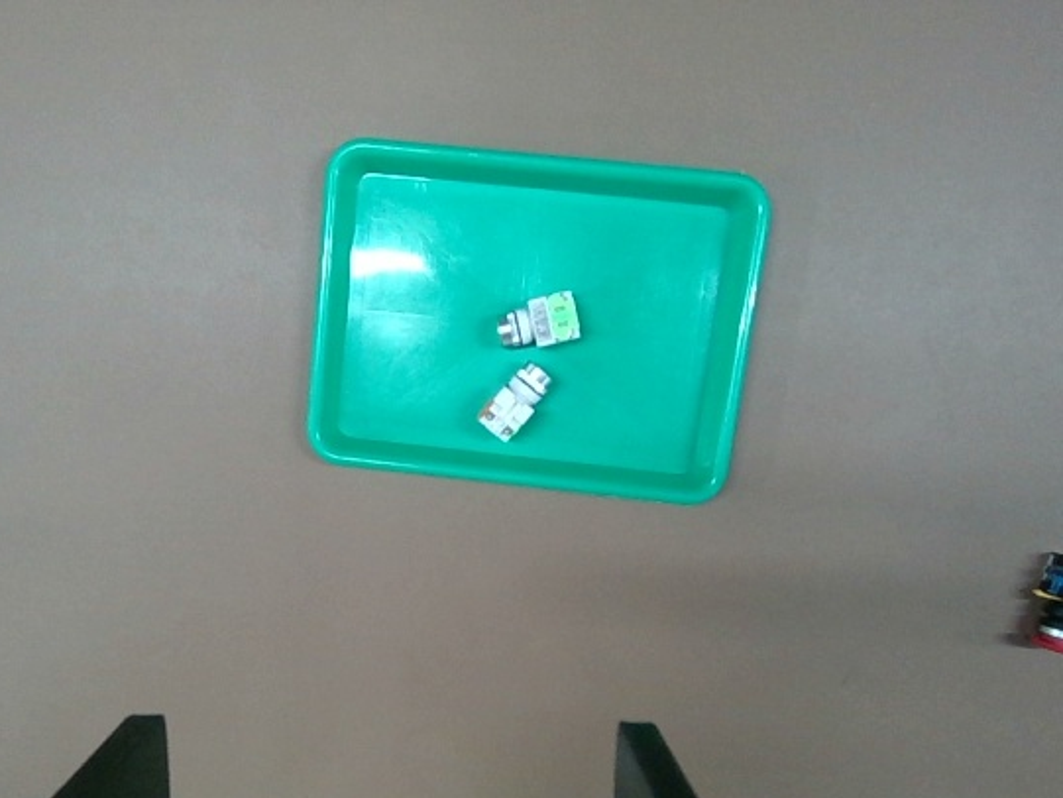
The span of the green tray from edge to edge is 33.7 centimeters.
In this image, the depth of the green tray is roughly 63.5 centimeters.
